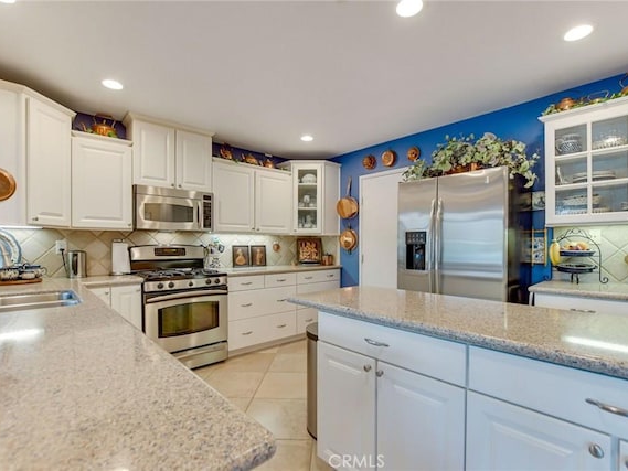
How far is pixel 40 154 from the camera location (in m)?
2.40

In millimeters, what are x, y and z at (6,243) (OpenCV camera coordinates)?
(-2298, 58, 2432)

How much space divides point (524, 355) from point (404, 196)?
213 centimetres

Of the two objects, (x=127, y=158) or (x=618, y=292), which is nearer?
(x=618, y=292)

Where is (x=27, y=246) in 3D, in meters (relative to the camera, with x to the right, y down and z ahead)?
(-2.38, 0.09, 2.70)

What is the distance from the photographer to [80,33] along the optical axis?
6.06 feet

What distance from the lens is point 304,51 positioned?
1976 millimetres

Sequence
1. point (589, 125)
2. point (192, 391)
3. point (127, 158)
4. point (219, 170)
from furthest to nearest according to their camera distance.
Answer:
1. point (219, 170)
2. point (127, 158)
3. point (589, 125)
4. point (192, 391)

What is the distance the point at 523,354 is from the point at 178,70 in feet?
8.31

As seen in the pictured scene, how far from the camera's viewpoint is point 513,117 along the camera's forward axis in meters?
2.74

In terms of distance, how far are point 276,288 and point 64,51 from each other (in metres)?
2.67

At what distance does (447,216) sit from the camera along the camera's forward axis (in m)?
2.58

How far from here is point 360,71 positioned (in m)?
2.19

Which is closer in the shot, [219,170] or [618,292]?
[618,292]

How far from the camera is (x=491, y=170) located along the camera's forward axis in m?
2.34

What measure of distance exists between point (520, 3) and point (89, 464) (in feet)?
7.54

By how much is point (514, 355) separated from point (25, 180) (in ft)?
10.1

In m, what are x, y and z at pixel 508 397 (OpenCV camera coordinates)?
(0.61, 0.51, 0.95)

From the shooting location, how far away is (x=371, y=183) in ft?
13.1

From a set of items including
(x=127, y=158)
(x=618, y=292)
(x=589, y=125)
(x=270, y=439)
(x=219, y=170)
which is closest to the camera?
(x=270, y=439)

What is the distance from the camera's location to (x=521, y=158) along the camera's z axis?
2.47m

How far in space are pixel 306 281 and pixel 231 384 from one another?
5.01 feet

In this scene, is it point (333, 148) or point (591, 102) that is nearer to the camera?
point (591, 102)
